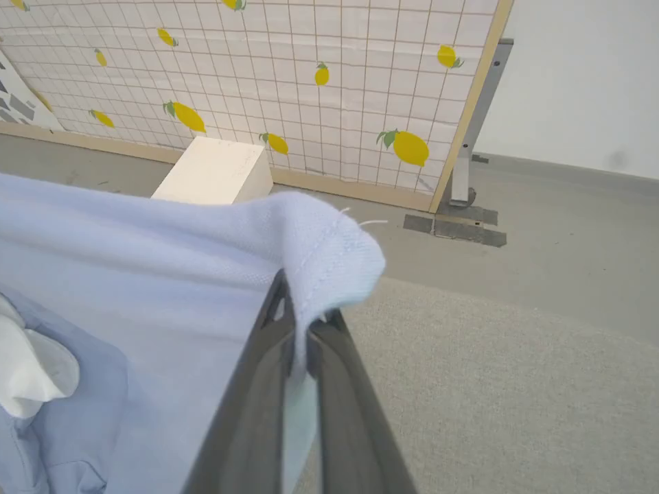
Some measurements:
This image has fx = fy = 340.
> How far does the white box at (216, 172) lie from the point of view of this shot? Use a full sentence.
The range from the camera to the white box at (216, 172) is 85.7 centimeters.
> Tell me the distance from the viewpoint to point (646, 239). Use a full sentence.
Point (646, 239) has a depth from the camera of 88.2 centimeters.
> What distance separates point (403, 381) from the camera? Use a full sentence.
The depth of point (403, 381) is 35.7 centimeters.
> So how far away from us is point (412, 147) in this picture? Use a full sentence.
Point (412, 147) is at a depth of 80.3 centimeters.
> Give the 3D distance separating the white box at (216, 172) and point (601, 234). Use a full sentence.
A string stretched from the white box at (216, 172) to point (601, 234) would measure 97.1 centimeters.
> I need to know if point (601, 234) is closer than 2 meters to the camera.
Yes.
